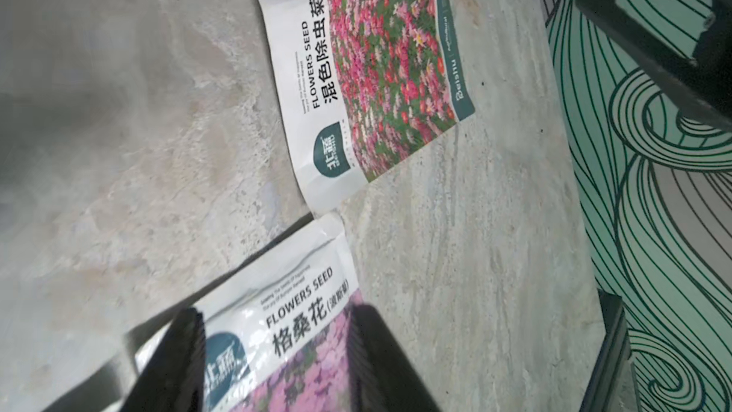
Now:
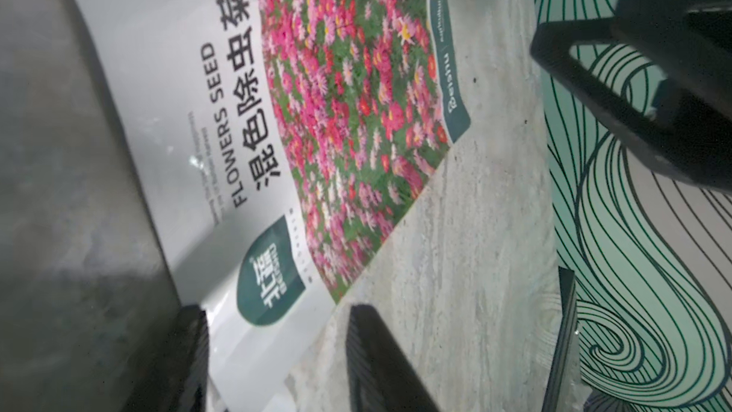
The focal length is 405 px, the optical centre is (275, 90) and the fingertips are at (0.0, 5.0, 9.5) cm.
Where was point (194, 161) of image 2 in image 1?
[296, 77]
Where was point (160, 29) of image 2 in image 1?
[285, 11]
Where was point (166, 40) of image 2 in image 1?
[287, 16]
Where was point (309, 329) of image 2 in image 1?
[352, 188]
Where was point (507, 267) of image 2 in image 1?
[525, 245]
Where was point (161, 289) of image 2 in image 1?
[280, 133]
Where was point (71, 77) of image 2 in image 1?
[253, 29]
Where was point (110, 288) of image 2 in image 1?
[261, 123]
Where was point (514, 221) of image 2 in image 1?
[532, 209]
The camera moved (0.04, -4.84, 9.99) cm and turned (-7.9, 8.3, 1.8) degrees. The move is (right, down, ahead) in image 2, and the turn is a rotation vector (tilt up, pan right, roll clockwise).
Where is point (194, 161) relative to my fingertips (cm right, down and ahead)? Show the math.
Match in image 1: (296, 77)
Lens distortion: small
With the camera's turn undone = (296, 77) rotated by (7.9, -8.3, -1.8) degrees = (236, 21)
Shift in y = 21 - 161 = -140 px
Pixels from centre = 21 - 90 = -69 px
Depth = (focal length · move down - pixels from centre · move ahead) / shift = (405 · (-4.84) - (-69) · 9.99) / (-140) = (-1960.2 - (-689.31)) / (-140) = -1270.89 / (-140) = 9.1 cm
Right of the camera = (x - centre x) · depth / focal length = (194 - 275) · 9.1 / 405 = -1.8 cm
Down from the camera = (y - centre y) · depth / focal length = (161 - 90) · 9.1 / 405 = 1.6 cm
From the fingertips = (right, down, depth) - fingertips = (-1.8, 1.6, 9.1) - (0.0, 5.0, 9.5) = (-1.8, -3.4, -0.4) cm
Between the fingers? no
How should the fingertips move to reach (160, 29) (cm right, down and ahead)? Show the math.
Match in image 1: (285, 11)
Lens distortion: small, but non-square pixels can throw off triangulation
Depth by eye ≈ 8.8 cm
Right of the camera = (x - centre x) · depth / focal length = (160 - 275) · 8.8 / 405 = -2.5 cm
Down from the camera = (y - centre y) · depth / focal length = (29 - 90) · 8.8 / 405 = -1.3 cm
From the fingertips = (right, down, depth) - fingertips = (-2.5, -1.3, 8.8) - (0.0, 5.0, 9.5) = (-2.5, -6.3, -0.7) cm
Between the fingers? no
